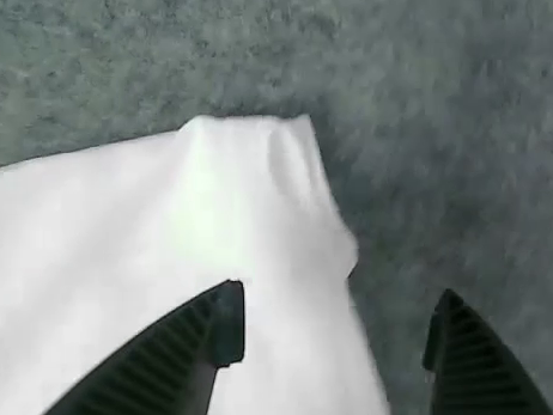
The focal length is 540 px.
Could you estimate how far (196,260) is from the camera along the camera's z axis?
200mm

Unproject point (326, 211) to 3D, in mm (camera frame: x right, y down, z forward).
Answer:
(19, 1, 208)

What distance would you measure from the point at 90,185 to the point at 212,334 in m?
0.102

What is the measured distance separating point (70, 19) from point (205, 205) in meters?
0.083

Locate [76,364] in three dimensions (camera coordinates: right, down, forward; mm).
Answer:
(-71, 56, 192)

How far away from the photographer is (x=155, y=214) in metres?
0.199

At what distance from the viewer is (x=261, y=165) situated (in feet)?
0.658

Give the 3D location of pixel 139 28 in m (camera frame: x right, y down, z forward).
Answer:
(-0.051, -0.066, 0.200)

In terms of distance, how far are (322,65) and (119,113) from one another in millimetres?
79

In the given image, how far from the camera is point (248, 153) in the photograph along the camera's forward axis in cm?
20.0

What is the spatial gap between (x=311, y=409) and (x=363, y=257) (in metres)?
0.059

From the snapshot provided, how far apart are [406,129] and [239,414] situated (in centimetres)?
12.4

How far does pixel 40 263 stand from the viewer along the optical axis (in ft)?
0.630

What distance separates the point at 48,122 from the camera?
0.194 meters

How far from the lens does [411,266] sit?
0.703ft

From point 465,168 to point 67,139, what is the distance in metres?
0.153

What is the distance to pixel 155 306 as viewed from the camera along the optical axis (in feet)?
0.649

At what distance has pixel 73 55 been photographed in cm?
19.6
